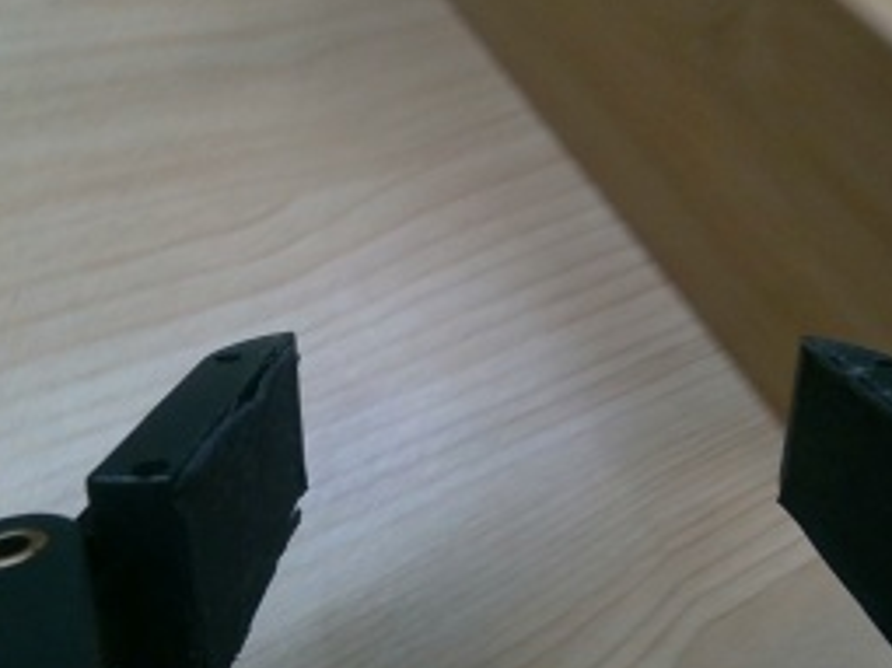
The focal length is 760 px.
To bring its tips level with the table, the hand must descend 0.035 meters.
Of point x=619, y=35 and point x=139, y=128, point x=139, y=128 is lower.
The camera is 0.132 meters above the table.
